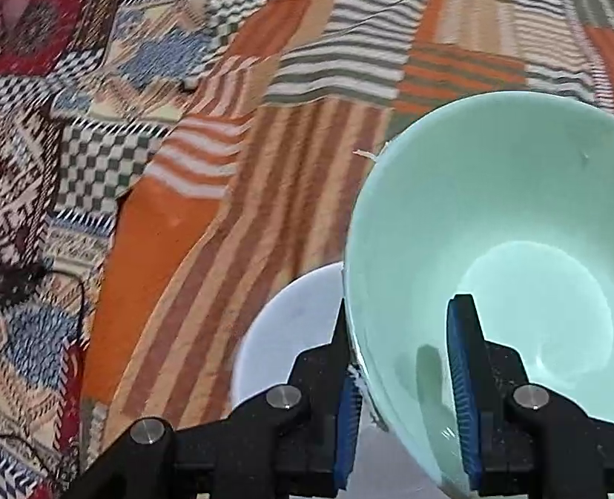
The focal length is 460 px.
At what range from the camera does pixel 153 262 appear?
1.035 feet

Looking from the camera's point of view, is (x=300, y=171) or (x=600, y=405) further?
(x=300, y=171)

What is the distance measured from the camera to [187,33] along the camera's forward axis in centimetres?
54.1

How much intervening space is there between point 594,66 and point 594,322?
377 millimetres

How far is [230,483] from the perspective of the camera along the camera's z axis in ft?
0.210

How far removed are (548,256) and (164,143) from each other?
330 millimetres

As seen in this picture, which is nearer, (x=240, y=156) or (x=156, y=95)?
(x=240, y=156)

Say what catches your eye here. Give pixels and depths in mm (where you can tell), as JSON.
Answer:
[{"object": "white bowl", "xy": [291, 353]}, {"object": "mint-green bowl", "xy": [544, 249], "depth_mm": 151}]

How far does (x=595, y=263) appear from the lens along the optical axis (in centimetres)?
14.7

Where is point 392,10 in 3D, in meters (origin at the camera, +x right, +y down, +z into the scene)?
(0.087, -0.267, 0.454)

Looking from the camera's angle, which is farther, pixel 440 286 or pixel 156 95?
pixel 156 95

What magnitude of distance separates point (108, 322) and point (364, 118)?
24.4cm

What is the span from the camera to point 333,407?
0.084 m

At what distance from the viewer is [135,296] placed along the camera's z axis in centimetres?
29.5

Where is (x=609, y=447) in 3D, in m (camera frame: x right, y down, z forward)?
(0.050, 0.037, 0.061)

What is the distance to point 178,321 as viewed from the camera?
11.11 inches

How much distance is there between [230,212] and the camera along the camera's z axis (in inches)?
13.53

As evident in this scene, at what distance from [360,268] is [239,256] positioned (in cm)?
21.3
